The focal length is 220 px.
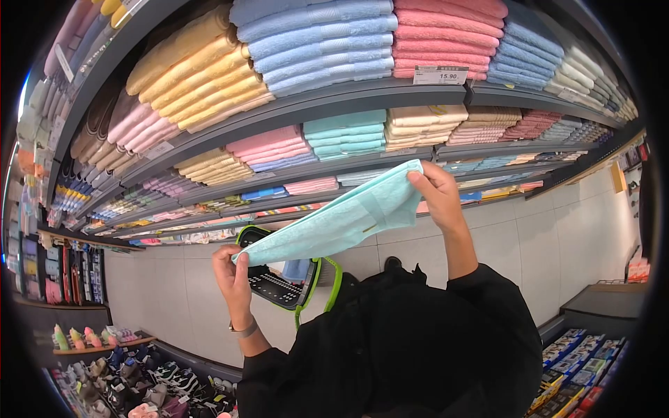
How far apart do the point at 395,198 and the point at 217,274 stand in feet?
1.024

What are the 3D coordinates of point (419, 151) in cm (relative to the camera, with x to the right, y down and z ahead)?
(25.2, -15.3, 53.6)

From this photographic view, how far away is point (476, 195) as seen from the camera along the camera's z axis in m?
1.107

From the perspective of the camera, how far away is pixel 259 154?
0.507 m

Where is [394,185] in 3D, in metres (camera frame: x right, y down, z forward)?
(0.094, -0.031, 0.289)

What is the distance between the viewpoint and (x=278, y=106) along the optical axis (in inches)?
13.20

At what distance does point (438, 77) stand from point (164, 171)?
2.189ft

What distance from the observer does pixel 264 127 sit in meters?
0.393

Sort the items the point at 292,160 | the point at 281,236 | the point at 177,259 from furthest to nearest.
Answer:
the point at 177,259 → the point at 292,160 → the point at 281,236

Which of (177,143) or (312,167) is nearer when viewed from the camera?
(177,143)

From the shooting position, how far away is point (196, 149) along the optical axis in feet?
1.333

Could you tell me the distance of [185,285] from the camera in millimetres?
1533

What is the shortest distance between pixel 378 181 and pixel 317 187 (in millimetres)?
526

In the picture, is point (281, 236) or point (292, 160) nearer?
point (281, 236)

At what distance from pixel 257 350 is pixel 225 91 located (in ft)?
1.573

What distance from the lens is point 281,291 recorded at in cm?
118.6

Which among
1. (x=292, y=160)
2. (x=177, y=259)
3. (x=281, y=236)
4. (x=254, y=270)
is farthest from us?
(x=177, y=259)

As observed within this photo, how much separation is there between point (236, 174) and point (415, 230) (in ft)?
3.995

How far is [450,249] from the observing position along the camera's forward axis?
0.315 metres

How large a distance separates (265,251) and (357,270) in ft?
3.860

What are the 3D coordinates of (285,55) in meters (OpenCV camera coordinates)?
(-0.058, -0.207, 0.233)

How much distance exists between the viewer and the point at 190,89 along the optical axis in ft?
0.800

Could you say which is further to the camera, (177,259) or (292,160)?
(177,259)
